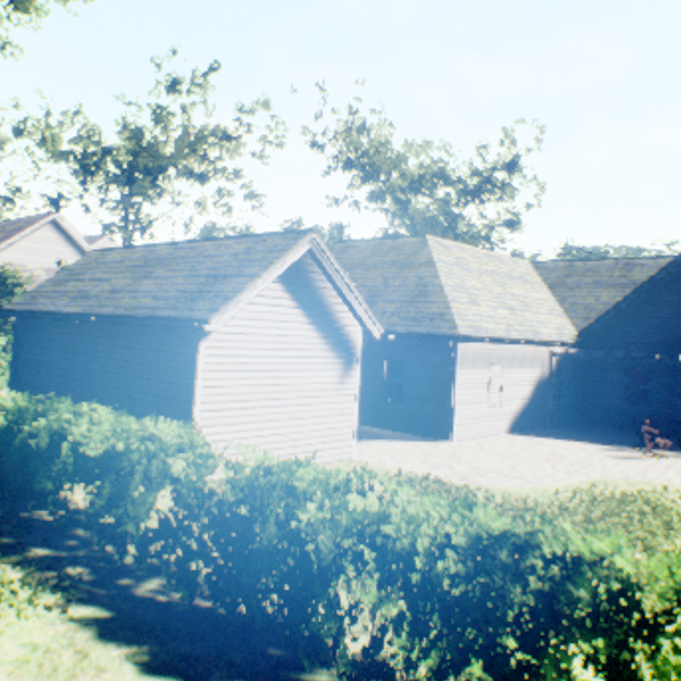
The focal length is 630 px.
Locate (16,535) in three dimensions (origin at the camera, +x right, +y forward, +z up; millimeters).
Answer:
(-4657, 9504, -2746)

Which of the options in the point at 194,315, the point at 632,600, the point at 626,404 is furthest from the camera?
the point at 626,404

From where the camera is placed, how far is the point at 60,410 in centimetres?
1166

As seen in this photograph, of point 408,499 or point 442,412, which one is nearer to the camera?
point 408,499

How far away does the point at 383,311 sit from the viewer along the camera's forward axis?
78.2 ft

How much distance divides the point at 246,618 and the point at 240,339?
7505 mm

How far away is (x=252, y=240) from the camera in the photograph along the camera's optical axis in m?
16.2

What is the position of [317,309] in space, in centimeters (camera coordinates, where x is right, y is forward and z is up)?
(-58, 1609, 85)

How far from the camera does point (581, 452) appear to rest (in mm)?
20462

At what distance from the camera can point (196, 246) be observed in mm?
17802

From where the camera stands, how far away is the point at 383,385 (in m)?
23.0

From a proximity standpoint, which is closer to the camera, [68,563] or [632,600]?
[632,600]

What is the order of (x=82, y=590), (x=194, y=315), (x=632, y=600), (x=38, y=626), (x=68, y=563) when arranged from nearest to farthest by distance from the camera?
(x=632, y=600) < (x=38, y=626) < (x=82, y=590) < (x=68, y=563) < (x=194, y=315)

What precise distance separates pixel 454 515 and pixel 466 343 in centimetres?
1554

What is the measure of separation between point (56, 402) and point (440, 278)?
15486mm

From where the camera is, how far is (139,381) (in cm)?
1516

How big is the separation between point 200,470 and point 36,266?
4996cm

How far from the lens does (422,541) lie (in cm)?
568

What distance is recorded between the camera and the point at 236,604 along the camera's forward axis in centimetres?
734

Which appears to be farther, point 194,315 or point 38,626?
point 194,315

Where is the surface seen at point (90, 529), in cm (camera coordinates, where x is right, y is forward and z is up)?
(-391, 1031, -289)

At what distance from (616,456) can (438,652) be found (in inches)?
617

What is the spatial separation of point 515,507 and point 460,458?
5.15m
